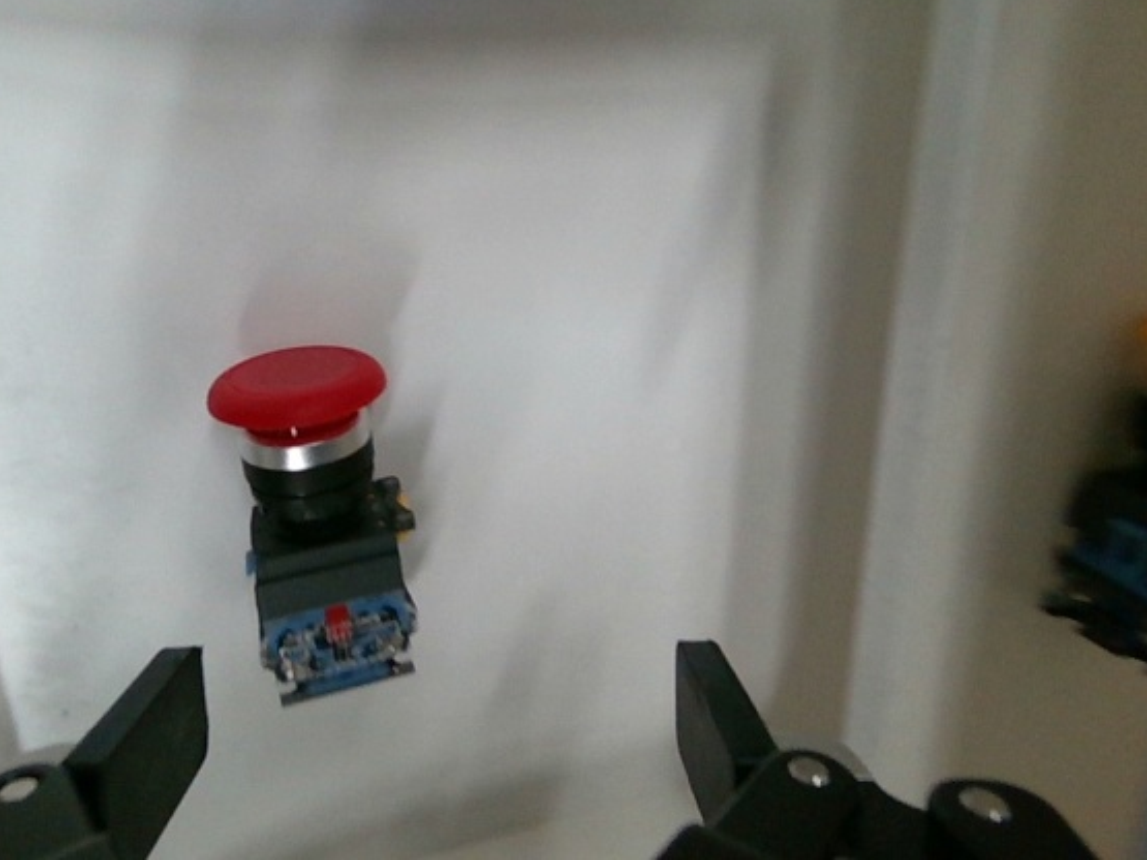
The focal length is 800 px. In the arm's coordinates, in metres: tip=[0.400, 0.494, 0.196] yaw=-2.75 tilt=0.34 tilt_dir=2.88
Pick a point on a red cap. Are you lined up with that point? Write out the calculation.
Red cap: pixel (298, 393)
Going straight down, the gripper lands at: (413, 577)
Error right in the picture ≈ -0.022 m
Error up in the picture ≈ 0.047 m
Picture right, in the arm's axes = (cos(yaw), sin(yaw)) = (cos(-2.75), sin(-2.75)) = (-0.924, -0.382)
Picture up, in the arm's axes = (-sin(yaw), cos(yaw)) = (0.382, -0.924)
Move = error right × picture right + error up × picture up = -0.022 × (-0.924, -0.382) + 0.047 × (0.382, -0.924) = (0.038, -0.035) m
Target = tip + move = (0.400, 0.494) + (0.038, -0.035) = (0.438, 0.459) m
Length of the move = √(0.038² + (-0.035)²) = 0.052 m
Lined up (within 0.02 m)? 0.052 ≥ 0.02, so no
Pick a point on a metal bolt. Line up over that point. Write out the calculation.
Metal bolt: pixel (982, 803)
Going straight down, the gripper lands at: (413, 577)
Error right in the picture ≈ 0.049 m
Error up in the picture ≈ 0.027 m (as if seen from straight overhead; perspective puts the point's pixel below the landing spot)
Picture right, in the arm's axes = (cos(yaw), sin(yaw)) = (cos(-2.75), sin(-2.75)) = (-0.924, -0.382)
Picture up, in the arm's axes = (-sin(yaw), cos(yaw)) = (0.382, -0.924)
Move = error right × picture right + error up × picture up = 0.049 × (-0.924, -0.382) + 0.027 × (0.382, -0.924) = (-0.035, -0.044) m
Target = tip + move = (0.400, 0.494) + (-0.035, -0.044) = (0.365, 0.450) m
Length of the move = √((-0.035)² + (-0.044)²) = 0.056 m
Lined up before the move (within 0.02 m)? 0.056 ≥ 0.02, so no
